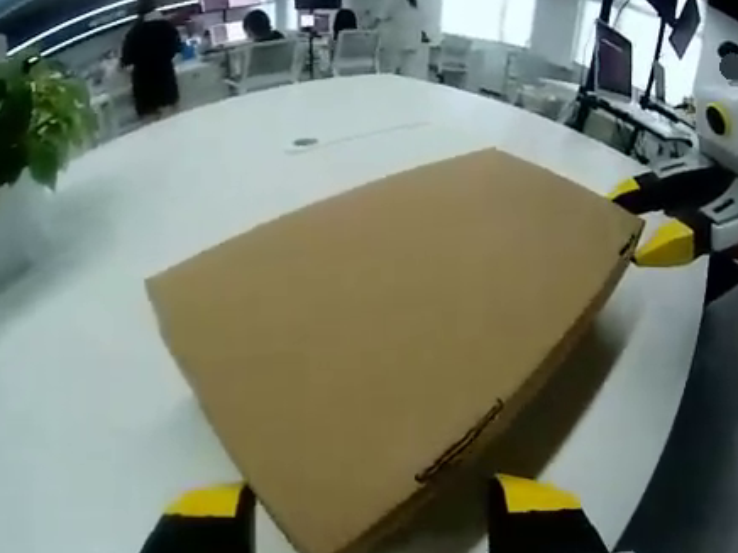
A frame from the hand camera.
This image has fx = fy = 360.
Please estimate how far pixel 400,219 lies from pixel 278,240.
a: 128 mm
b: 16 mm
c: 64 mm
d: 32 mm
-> c: 64 mm
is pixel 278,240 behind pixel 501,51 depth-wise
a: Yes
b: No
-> b: No
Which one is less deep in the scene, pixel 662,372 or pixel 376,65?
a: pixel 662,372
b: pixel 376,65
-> a: pixel 662,372
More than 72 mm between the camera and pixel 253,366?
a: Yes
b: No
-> a: Yes
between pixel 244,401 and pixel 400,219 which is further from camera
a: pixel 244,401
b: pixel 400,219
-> b: pixel 400,219
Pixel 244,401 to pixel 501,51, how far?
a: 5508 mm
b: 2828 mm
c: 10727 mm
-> a: 5508 mm
